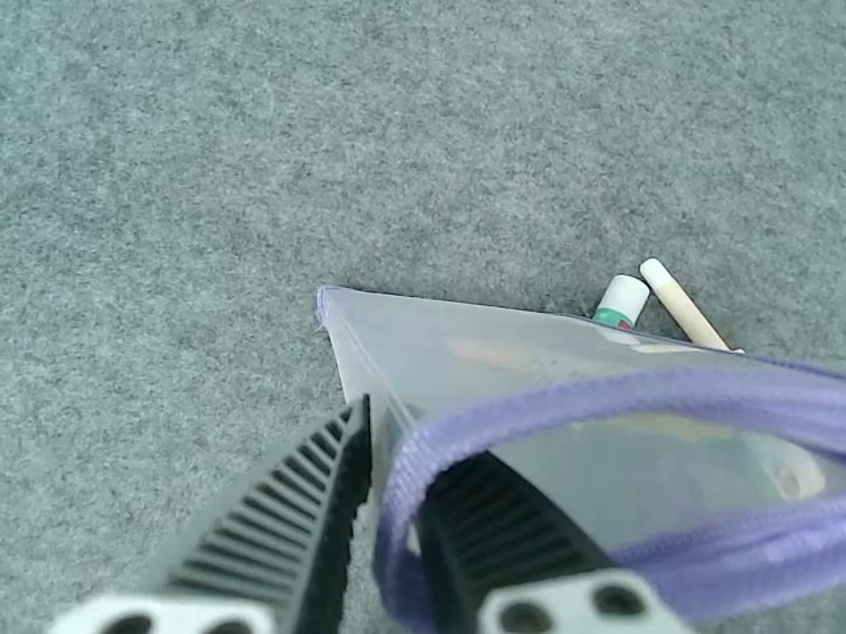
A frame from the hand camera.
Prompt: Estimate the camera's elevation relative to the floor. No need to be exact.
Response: The camera is at 12 inches.

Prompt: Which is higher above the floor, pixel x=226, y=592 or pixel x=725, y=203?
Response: Pixel x=226, y=592 is higher.

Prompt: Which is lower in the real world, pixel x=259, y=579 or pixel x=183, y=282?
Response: It's pixel x=183, y=282.

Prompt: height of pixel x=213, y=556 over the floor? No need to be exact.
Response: It's 8 inches up.

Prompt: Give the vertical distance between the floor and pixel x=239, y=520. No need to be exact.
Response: Its height is 8 inches.

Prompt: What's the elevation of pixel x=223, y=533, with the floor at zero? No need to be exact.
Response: It's 8 inches up.

